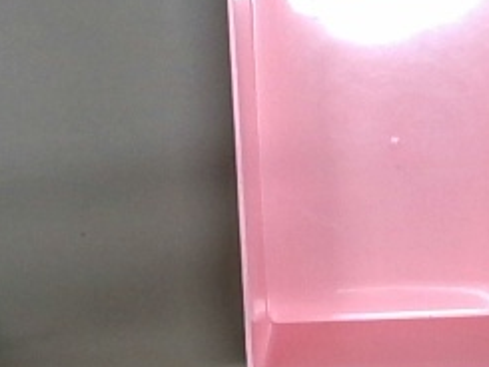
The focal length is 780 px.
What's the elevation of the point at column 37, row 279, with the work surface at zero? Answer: 0.0 centimetres
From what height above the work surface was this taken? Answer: 62.4 centimetres
